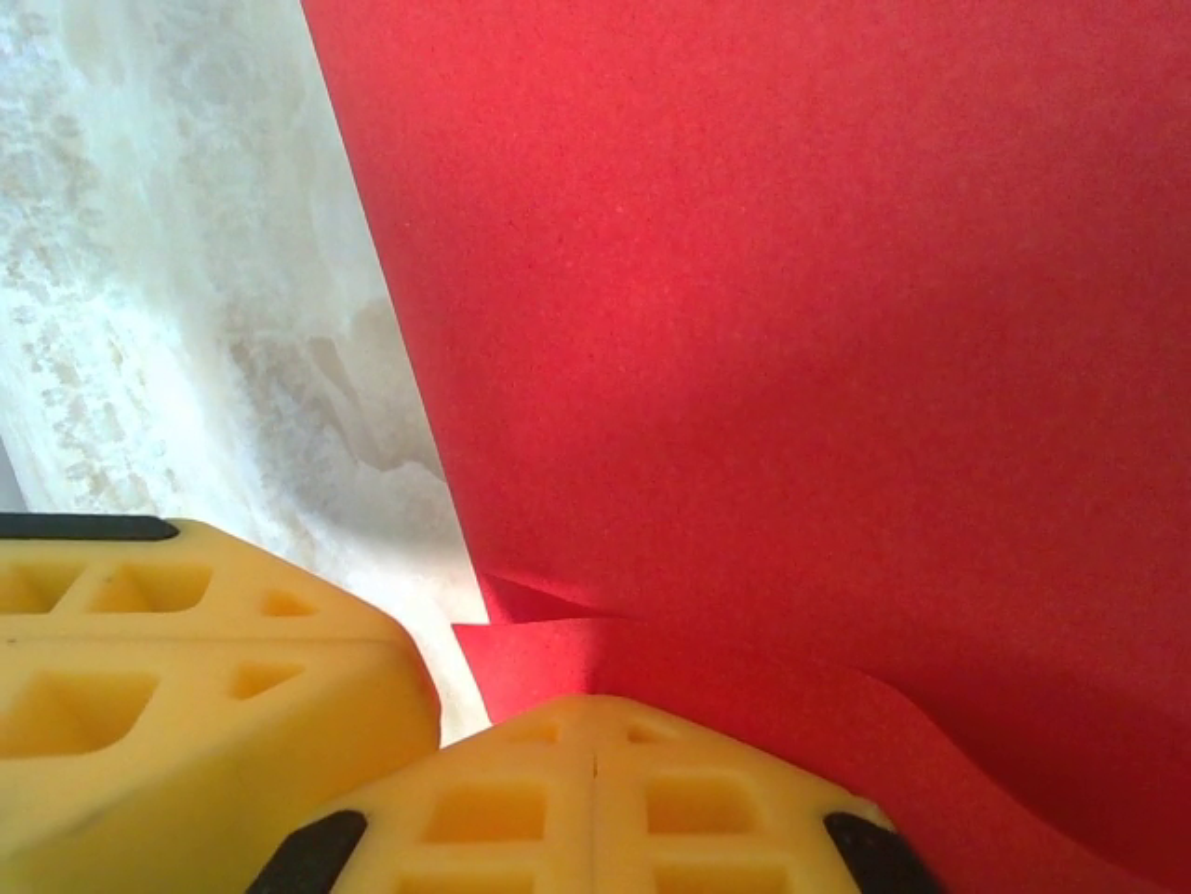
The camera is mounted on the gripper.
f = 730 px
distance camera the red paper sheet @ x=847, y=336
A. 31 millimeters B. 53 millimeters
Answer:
B
